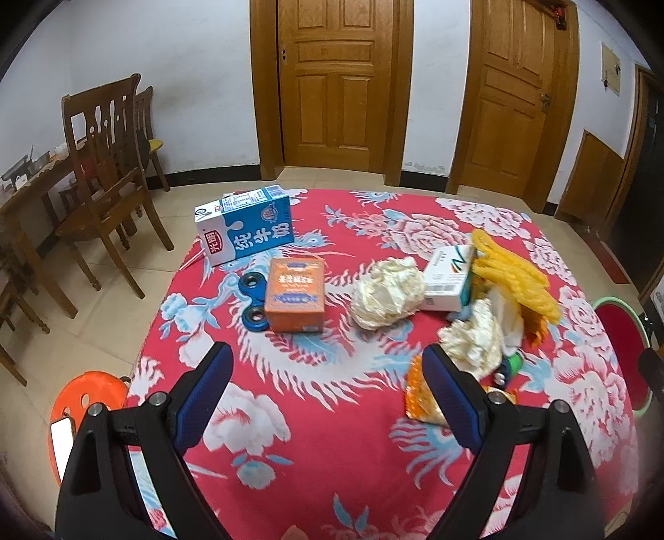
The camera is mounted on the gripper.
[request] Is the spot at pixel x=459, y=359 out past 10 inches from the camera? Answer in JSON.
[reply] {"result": false}
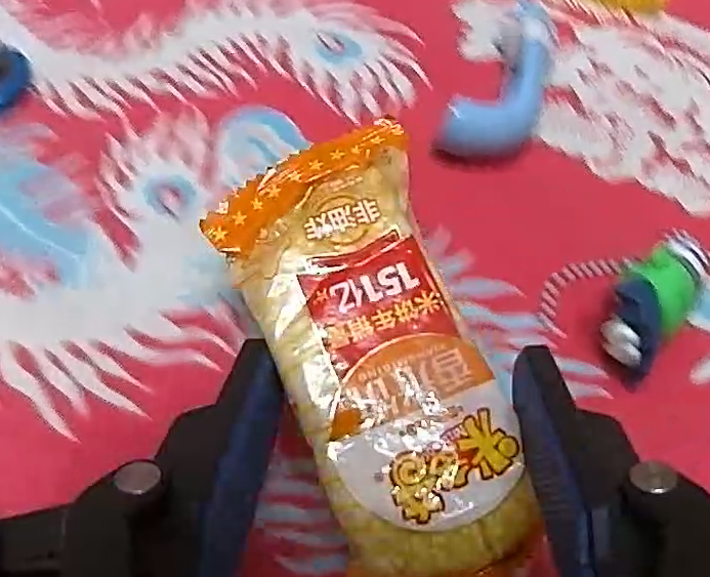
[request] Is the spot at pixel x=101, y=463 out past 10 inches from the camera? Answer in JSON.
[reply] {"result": false}
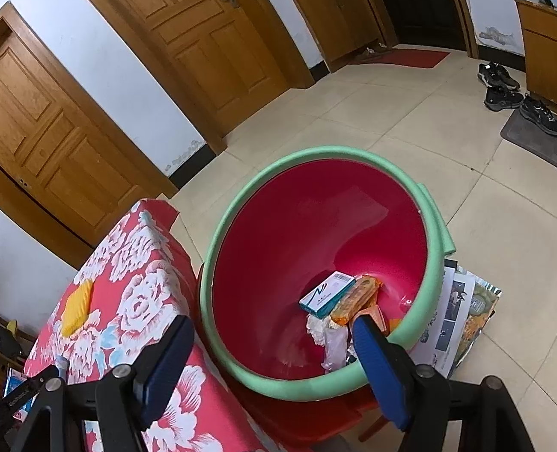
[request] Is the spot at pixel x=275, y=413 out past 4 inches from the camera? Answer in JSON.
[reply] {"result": true}
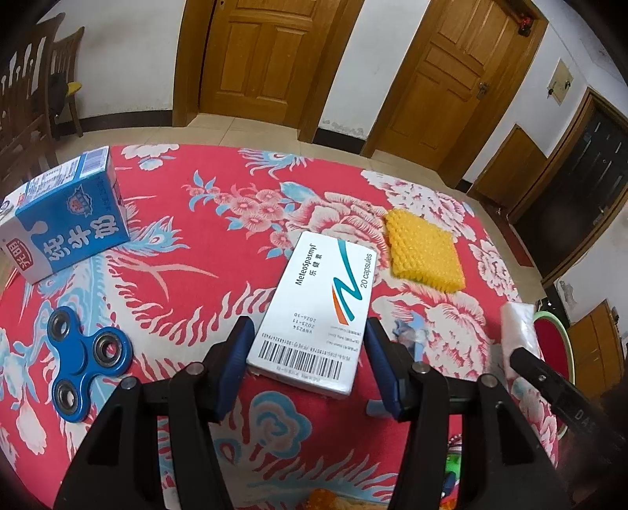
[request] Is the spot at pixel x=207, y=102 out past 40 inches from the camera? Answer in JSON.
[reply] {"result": true}
